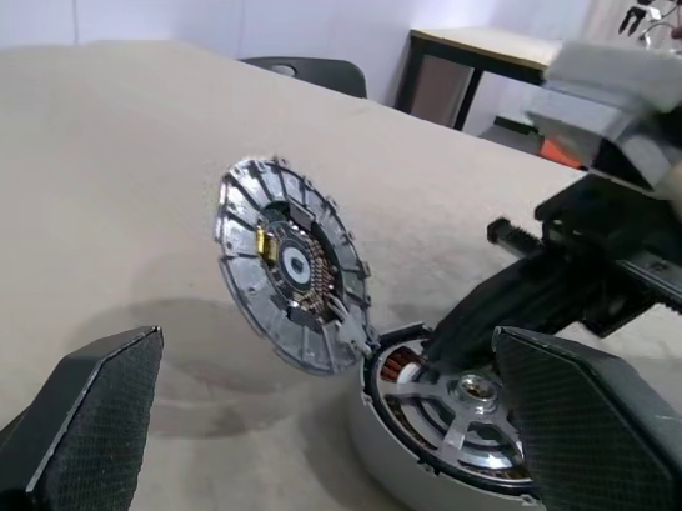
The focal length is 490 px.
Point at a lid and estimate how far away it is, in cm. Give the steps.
Location: (295, 274)
Edges: (241, 163), (344, 369)
Apparent span = sqrt((344 - 241)**2 + (369 - 163)**2) = 230 px
True span ~ 8.2 cm
Distance from the camera = focal length * true span / apparent span = 490 * 8.2 / 230 = 17.5 cm
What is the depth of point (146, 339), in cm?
9.5
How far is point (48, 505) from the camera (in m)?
0.058
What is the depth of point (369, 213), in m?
0.382
